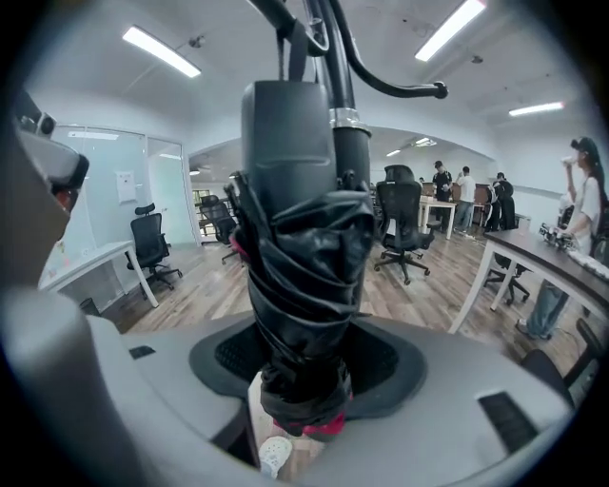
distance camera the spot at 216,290 146.1 cm
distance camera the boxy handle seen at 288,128 5.6 cm
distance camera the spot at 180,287 147.3 cm
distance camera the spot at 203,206 199.2 cm
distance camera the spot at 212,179 351.0 cm
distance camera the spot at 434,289 113.5 cm
